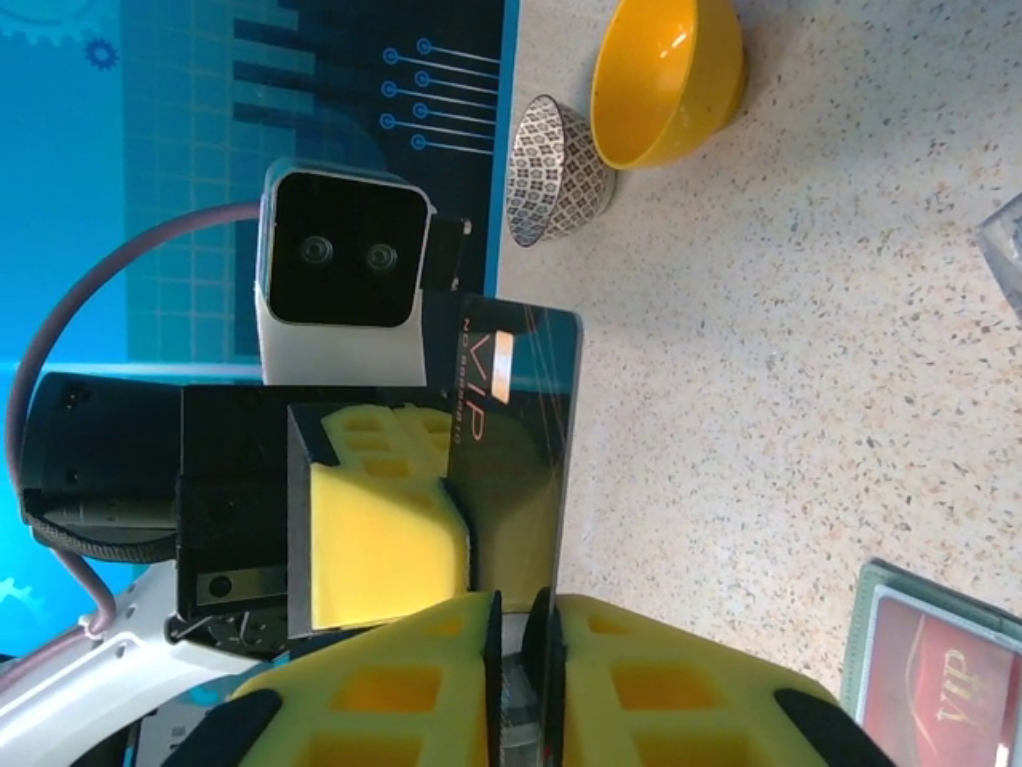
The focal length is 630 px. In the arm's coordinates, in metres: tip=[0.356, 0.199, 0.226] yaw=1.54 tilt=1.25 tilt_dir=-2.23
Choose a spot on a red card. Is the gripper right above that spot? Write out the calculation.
Red card: at (942, 687)
Where the gripper would land: right of the image
Gap right in the image ≈ -0.085 m
Gap up in the image ≈ -0.062 m
Image right, in the arm's axes = (cos(yaw), sin(yaw)) = (cos(1.54), sin(1.54)) = (0.031, 1.000)
Image up, in the arm's axes = (-sin(yaw), cos(yaw)) = (-1.000, 0.031)
Move = gap right × image right + gap up × image up = -0.085 × (0.031, 1.000) + (-0.062) × (-1.000, 0.031) = (0.059, -0.087) m
Goal = tip + move = (0.356, 0.199) + (0.059, -0.087) = (0.415, 0.112) m
Length of the move = √(0.059² + (-0.087)²) = 0.105 m
Lined up (within 0.02 m)? 0.105 ≥ 0.02, so no
